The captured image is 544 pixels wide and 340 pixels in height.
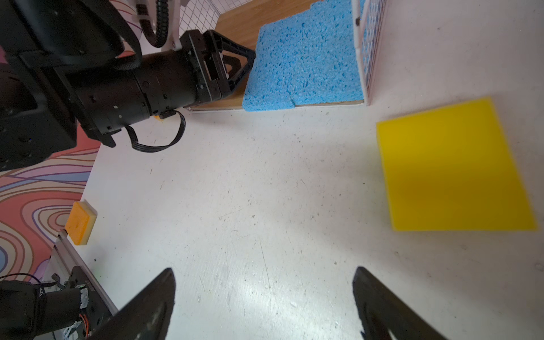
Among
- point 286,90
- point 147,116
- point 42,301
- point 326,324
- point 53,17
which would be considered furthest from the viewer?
point 42,301

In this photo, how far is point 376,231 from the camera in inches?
6.73

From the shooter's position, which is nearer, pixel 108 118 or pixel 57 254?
pixel 108 118

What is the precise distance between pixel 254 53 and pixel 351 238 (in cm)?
24.5

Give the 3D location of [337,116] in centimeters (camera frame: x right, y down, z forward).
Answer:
(8.6, -5.6, 21.5)

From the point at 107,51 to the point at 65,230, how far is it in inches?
25.98

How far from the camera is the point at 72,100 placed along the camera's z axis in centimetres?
16.1

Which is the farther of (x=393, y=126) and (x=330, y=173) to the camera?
(x=330, y=173)

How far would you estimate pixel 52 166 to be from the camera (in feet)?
1.786

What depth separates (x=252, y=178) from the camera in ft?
0.841

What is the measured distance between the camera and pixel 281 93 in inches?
9.05

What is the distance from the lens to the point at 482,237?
0.453 ft

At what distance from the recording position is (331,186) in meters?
0.200

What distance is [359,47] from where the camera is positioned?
0.443ft

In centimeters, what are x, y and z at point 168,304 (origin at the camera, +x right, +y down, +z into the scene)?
(-4.2, 5.8, 8.7)

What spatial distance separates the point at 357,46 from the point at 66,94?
23.3cm

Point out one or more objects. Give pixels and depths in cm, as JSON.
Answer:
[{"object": "yellow sponge", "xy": [453, 168], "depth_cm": 13.2}]

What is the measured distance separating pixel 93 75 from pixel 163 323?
0.190 meters
